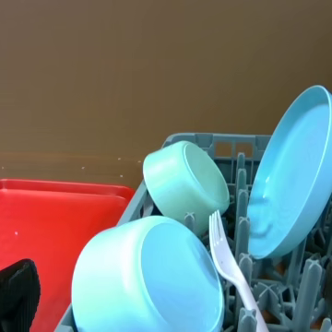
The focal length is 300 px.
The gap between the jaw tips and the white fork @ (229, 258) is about 15.2 centimetres.
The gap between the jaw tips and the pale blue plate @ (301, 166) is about 28.1 centimetres.
